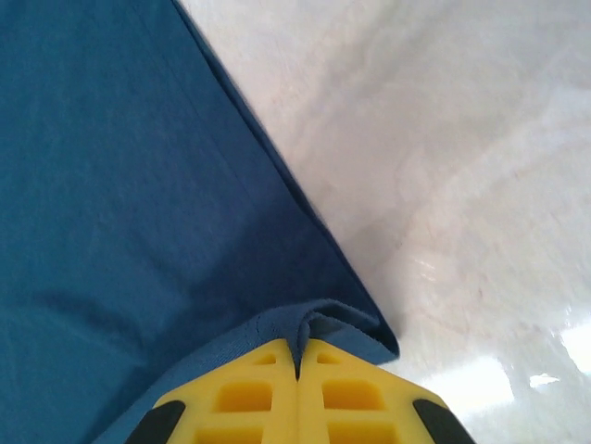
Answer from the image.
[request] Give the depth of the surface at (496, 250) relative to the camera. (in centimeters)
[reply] 13.7 centimeters
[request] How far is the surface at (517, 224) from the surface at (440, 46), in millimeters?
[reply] 71 millimeters
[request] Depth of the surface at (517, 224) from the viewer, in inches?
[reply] 5.2 inches
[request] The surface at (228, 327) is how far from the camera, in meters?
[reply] 0.192 meters
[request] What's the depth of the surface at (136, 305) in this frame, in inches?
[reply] 8.5 inches
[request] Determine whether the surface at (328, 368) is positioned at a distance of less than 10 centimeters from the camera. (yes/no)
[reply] yes
